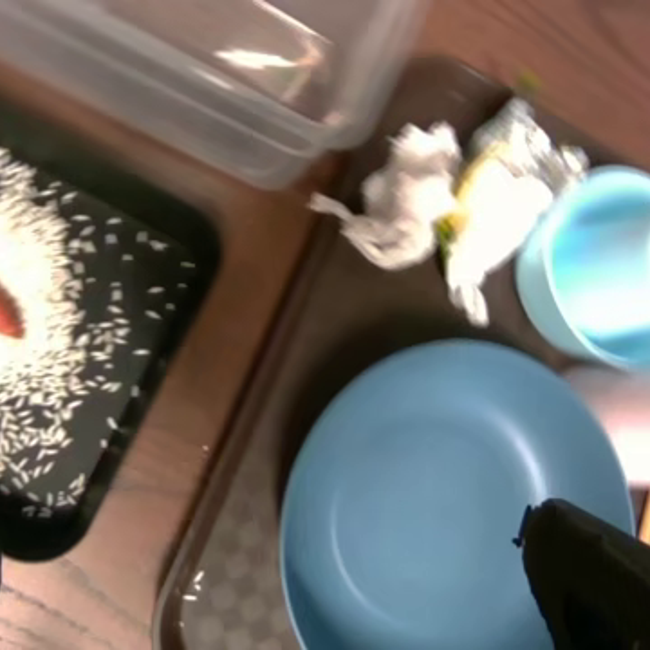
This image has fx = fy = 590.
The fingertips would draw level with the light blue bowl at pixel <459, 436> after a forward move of 21.8 centimeters.
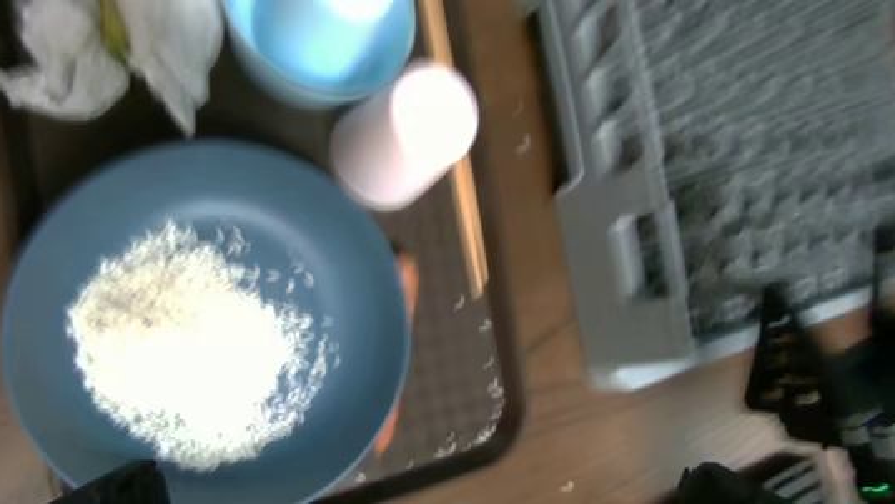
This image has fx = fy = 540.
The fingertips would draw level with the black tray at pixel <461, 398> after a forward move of 25.4 centimeters.
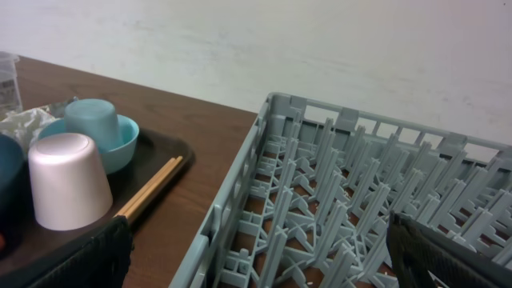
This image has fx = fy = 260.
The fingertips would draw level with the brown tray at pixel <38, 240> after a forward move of 11.8 centimeters.
